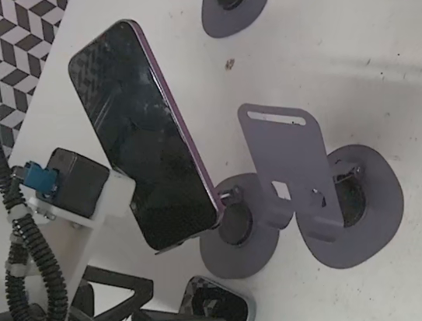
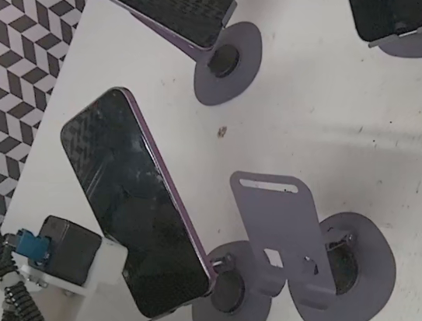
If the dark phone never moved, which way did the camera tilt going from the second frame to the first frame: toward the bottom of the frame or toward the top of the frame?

toward the bottom of the frame

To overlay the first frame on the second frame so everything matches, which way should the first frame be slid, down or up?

down

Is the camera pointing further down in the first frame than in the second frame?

yes

